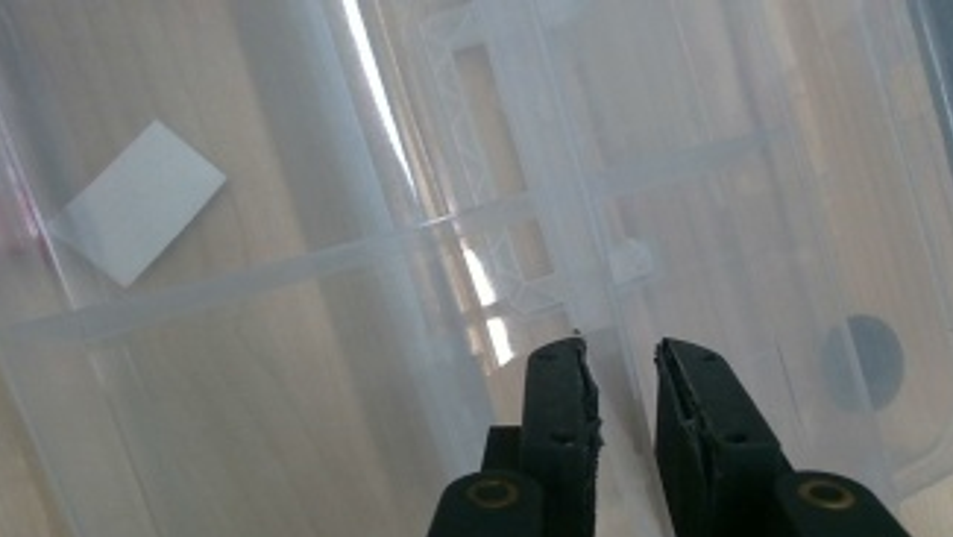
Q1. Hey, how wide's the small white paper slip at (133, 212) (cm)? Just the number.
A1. 3

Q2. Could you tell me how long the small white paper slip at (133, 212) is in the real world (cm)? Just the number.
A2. 5

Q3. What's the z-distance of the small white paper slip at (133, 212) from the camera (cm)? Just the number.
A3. 22

